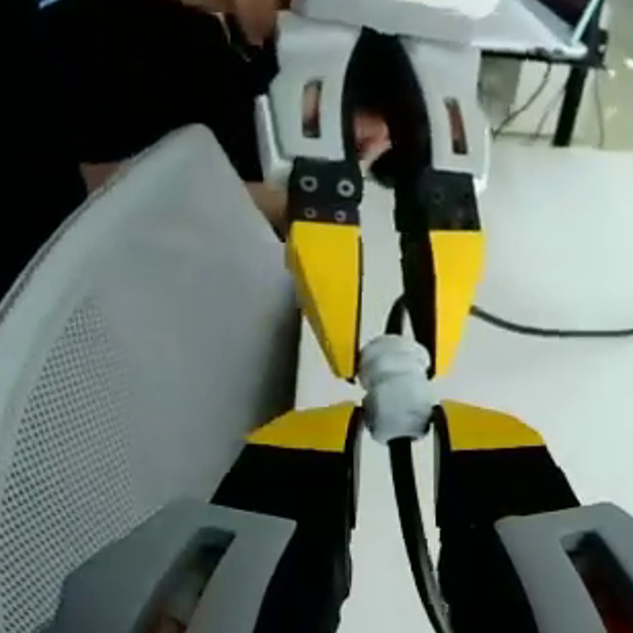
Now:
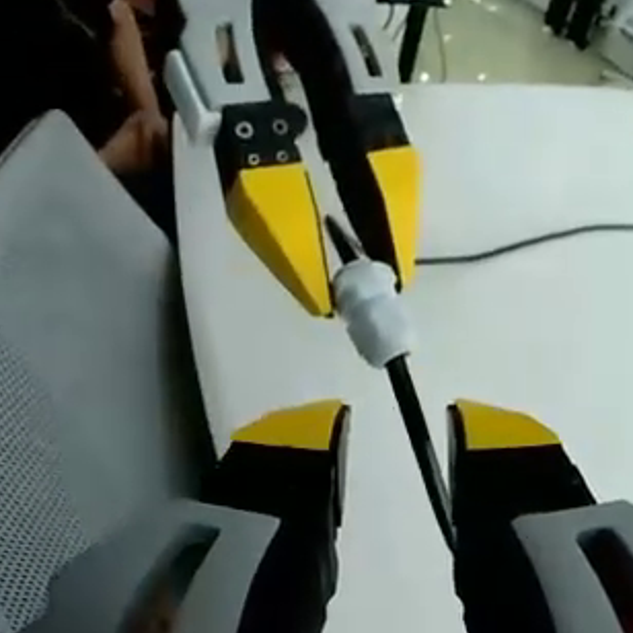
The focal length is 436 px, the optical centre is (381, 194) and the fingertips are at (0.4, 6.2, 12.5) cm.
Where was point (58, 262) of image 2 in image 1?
[177, 267]
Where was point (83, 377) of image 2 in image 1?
[177, 376]
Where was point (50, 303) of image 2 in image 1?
[160, 301]
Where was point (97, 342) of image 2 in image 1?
[201, 348]
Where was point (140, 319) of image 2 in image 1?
[253, 337]
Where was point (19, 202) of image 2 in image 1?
[141, 206]
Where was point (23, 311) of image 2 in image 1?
[130, 302]
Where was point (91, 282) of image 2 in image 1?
[208, 291]
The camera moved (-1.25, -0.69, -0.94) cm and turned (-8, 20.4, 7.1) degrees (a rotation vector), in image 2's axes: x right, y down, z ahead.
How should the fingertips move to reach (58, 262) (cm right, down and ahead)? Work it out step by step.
Match in image 1: (177, 267)
Lens distortion: too large to triangulate
Depth ≈ 21.9 cm
Right of the camera ≈ -20.5 cm
Down from the camera ≈ 4.3 cm
From the fingertips = (right, down, depth) - fingertips = (-20.5, 4.3, 21.9) - (0.4, 6.2, 12.5) = (-20.9, -1.9, 9.4) cm
Between the fingers? no
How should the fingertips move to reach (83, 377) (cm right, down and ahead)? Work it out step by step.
Match in image 1: (177, 376)
Lens distortion: too large to triangulate
Depth ≈ 20.3 cm
Right of the camera ≈ -18.2 cm
Down from the camera ≈ 11.2 cm
From the fingertips = (right, down, depth) - fingertips = (-18.2, 11.2, 20.3) - (0.4, 6.2, 12.5) = (-18.6, 5.0, 7.8) cm
Between the fingers? no
